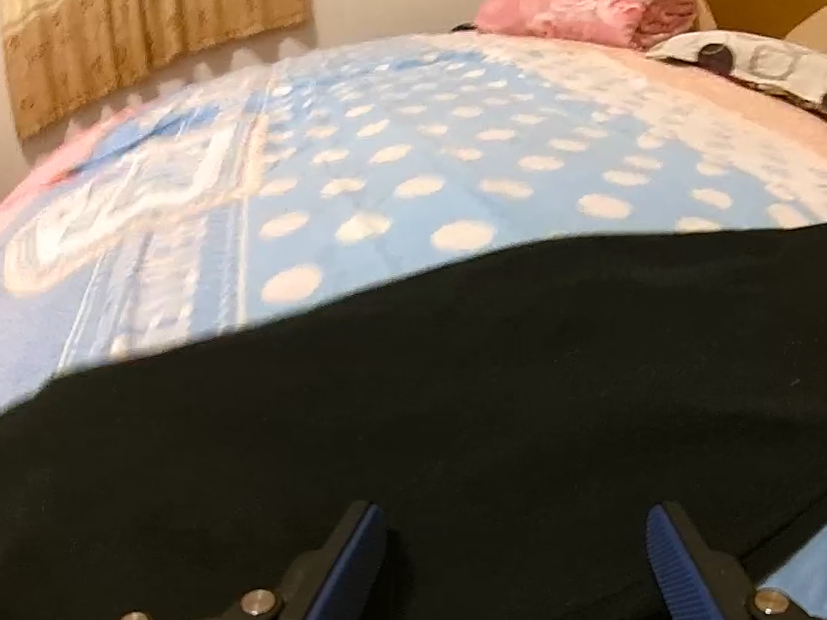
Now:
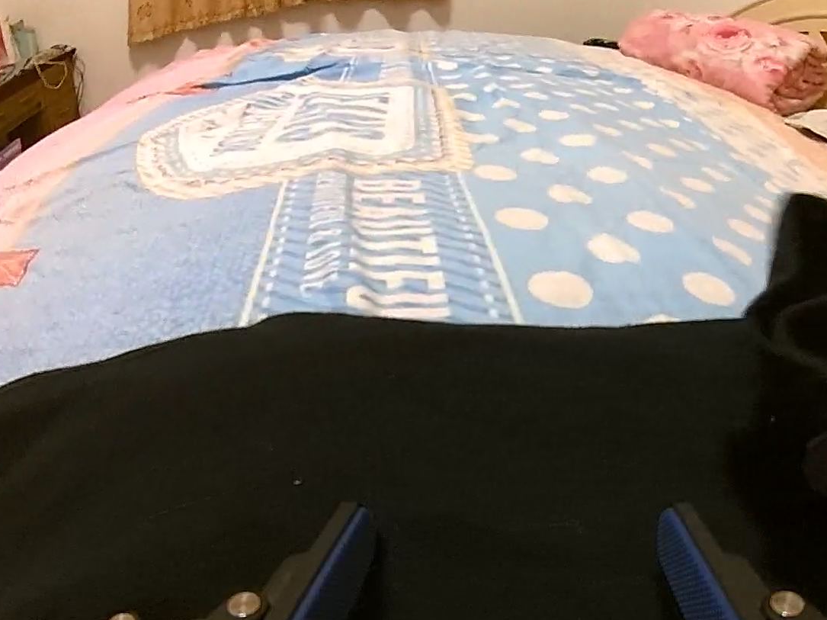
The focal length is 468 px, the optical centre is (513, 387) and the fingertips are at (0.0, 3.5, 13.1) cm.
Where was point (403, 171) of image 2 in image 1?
[198, 212]
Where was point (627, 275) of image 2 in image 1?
[369, 248]
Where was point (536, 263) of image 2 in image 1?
[279, 265]
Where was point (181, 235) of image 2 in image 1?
[29, 322]
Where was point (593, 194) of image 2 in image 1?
[367, 178]
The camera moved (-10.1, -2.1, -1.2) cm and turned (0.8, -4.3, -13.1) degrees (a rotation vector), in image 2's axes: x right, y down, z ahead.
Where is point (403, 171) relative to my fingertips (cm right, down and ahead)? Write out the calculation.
In image 1: (198, 212)
Lens distortion: too large to triangulate
Estimated depth ≈ 29.9 cm
Right of the camera ≈ -7.8 cm
Down from the camera ≈ -15.2 cm
From the fingertips = (right, down, depth) − fingertips = (-7.8, -15.2, 29.9) − (0.0, 3.5, 13.1) = (-7.8, -18.7, 16.8) cm
If I closed now, would that point be between the fingertips? no
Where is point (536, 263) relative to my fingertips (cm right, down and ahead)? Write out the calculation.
In image 1: (279, 265)
Lens distortion: too large to triangulate
Estimated depth ≈ 23.8 cm
Right of the camera ≈ 1.2 cm
Down from the camera ≈ -6.5 cm
From the fingertips = (right, down, depth) − fingertips = (1.2, -6.5, 23.8) − (0.0, 3.5, 13.1) = (1.2, -10.0, 10.7) cm
If I closed now, would that point be between the fingertips? no
